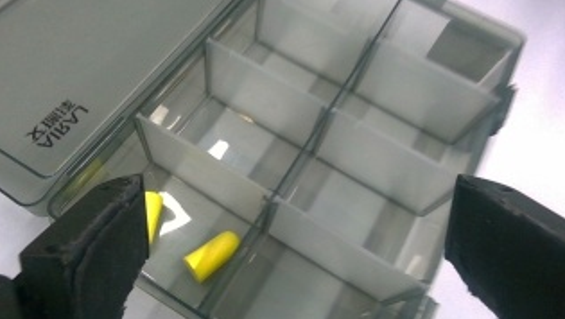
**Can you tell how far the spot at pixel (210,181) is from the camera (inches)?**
roughly 6.6 in

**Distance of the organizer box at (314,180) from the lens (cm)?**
roughly 19.5 cm

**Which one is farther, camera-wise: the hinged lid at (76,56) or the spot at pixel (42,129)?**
the hinged lid at (76,56)

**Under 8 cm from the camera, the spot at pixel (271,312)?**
no

